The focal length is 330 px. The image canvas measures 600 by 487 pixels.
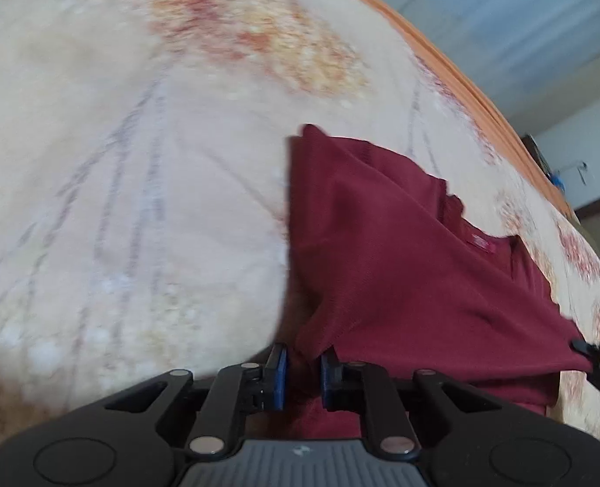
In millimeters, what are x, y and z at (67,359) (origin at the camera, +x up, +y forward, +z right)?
(-41, 94, -87)

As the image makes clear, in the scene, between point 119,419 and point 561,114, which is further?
point 561,114

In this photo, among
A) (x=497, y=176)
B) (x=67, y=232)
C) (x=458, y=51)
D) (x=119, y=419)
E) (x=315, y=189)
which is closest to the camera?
(x=119, y=419)

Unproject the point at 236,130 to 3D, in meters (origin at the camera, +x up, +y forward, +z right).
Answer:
(0.064, 0.174, -0.035)

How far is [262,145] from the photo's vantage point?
0.594 ft

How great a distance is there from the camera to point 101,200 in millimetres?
123

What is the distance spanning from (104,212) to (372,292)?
0.130m

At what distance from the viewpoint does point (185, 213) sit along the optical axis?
0.474 ft

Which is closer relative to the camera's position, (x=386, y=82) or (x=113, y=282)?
(x=113, y=282)

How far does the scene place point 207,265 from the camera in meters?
0.143

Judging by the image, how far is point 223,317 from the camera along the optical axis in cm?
14.0

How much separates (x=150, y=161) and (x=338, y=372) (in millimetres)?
124

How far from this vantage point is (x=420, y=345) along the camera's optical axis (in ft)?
0.551

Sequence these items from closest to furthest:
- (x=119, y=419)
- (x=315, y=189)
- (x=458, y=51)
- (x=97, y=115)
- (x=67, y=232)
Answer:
(x=119, y=419)
(x=67, y=232)
(x=97, y=115)
(x=315, y=189)
(x=458, y=51)

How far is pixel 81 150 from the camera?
0.123 metres

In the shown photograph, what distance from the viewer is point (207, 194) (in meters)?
0.154

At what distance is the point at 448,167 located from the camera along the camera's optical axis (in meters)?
0.320

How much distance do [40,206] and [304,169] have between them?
0.140m

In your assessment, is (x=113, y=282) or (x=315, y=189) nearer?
(x=113, y=282)

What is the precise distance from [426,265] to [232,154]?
0.126 m

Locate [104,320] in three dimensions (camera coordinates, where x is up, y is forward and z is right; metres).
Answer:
(-0.028, 0.109, -0.076)

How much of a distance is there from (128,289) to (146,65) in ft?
0.417

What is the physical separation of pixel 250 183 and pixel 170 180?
43mm
